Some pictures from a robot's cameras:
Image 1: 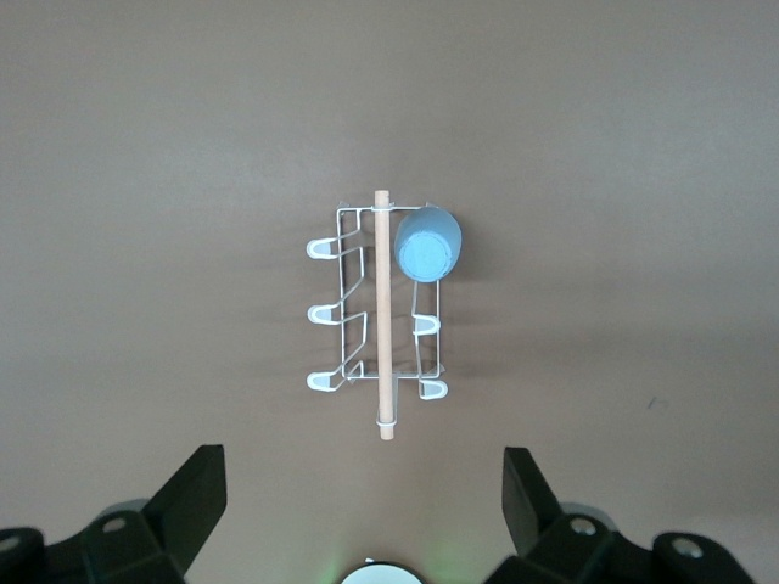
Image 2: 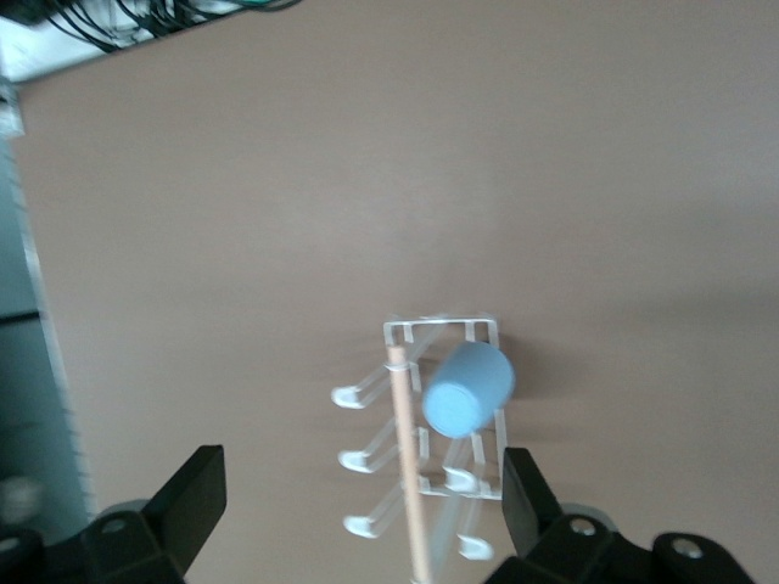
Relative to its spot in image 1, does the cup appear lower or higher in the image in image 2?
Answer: lower
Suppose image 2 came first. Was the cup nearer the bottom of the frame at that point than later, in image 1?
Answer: yes
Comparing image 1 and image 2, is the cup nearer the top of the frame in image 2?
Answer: no
